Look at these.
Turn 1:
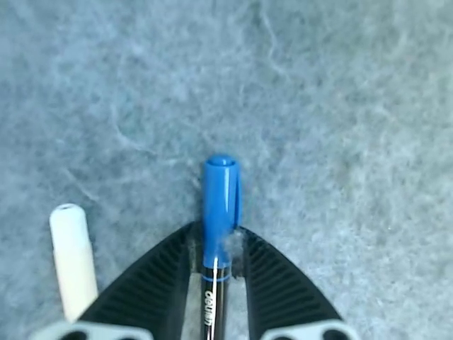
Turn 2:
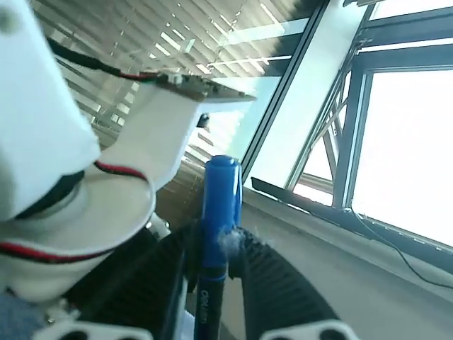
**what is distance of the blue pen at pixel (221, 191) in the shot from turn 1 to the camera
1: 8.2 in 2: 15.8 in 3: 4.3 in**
3: 4.3 in

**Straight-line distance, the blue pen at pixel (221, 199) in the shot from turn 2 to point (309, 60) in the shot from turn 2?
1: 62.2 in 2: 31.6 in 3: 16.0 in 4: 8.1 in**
2: 31.6 in

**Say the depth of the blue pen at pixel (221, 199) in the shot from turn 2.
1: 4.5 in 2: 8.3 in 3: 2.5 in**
1: 4.5 in

